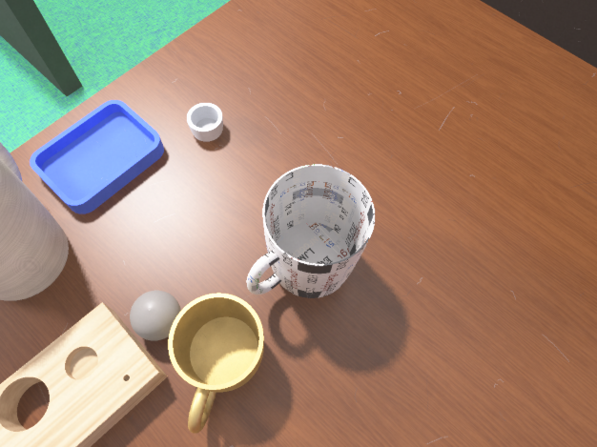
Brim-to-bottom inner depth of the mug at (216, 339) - 5.4cm
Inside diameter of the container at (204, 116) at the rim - 3.0cm
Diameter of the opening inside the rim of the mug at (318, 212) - 8.3cm
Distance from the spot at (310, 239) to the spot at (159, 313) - 15.6cm
